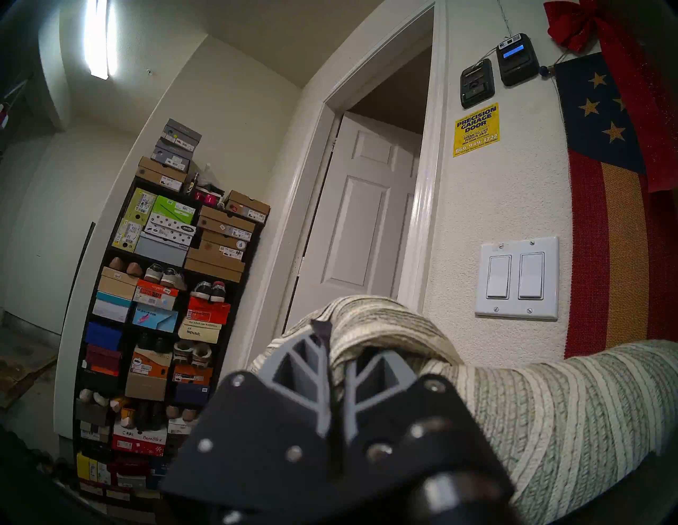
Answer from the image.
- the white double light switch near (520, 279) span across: 0.111 m
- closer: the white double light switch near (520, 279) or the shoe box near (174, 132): The white double light switch
